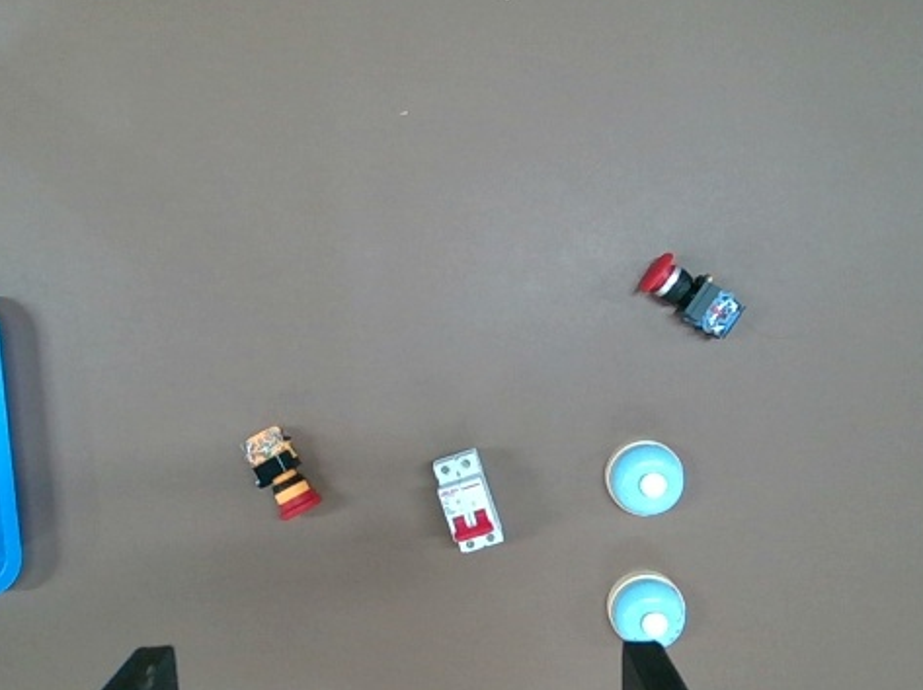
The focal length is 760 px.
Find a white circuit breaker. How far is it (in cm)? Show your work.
Position in the image: (465, 492)
Opposite edges: (451, 454), (481, 547)
Size in pixels = √((481 - 451)² + (547 - 454)²) = 98 px
Real size ≈ 7.7 cm
Distance from the camera = focal length × real size / size in pixels = 760 × 7.7 / 98 = 59.7 cm
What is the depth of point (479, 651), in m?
0.662
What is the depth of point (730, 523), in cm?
64.3
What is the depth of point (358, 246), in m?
0.644
